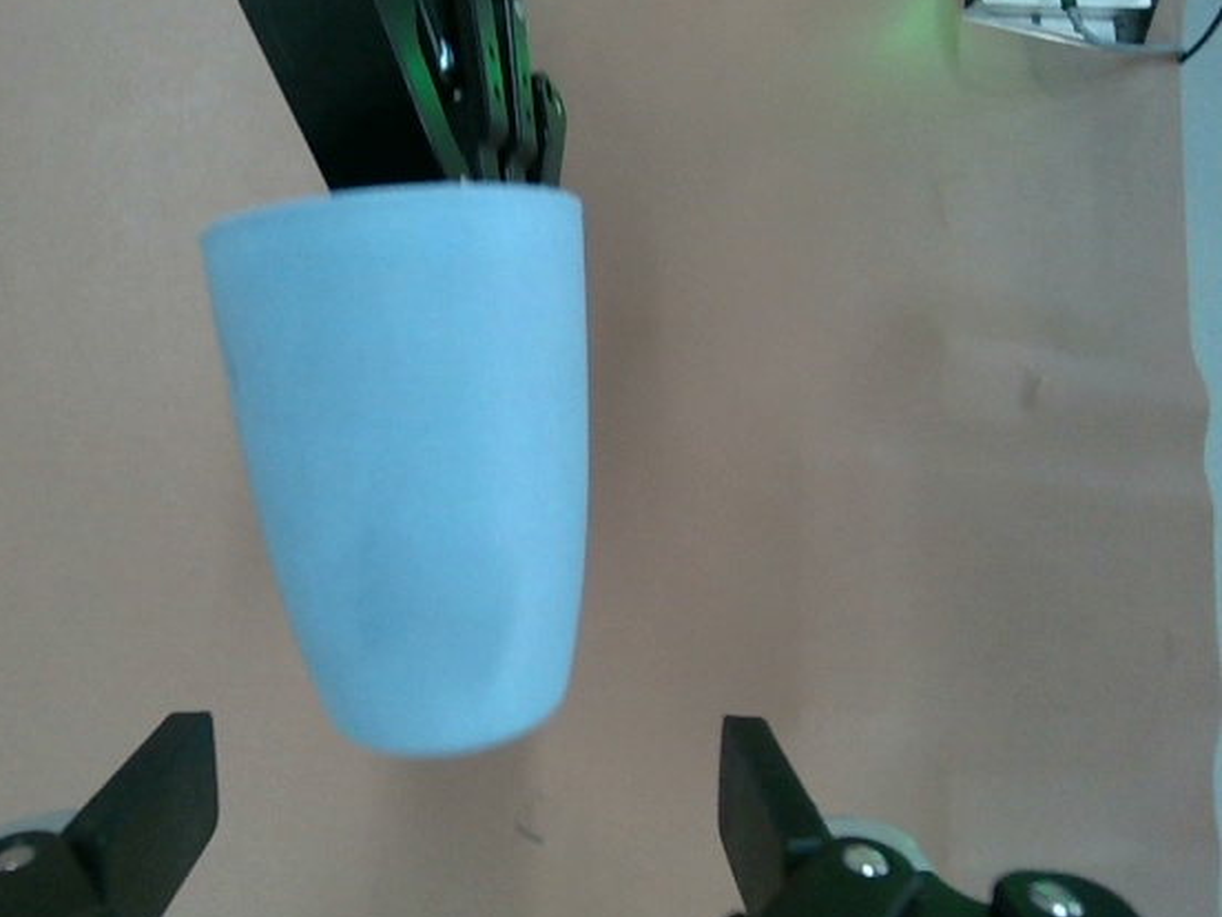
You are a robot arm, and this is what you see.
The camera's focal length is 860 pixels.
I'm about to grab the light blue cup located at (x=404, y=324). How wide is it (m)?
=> 0.071 m
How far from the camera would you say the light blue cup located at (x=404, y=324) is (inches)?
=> 6.3 in
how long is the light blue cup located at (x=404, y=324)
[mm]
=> 114 mm
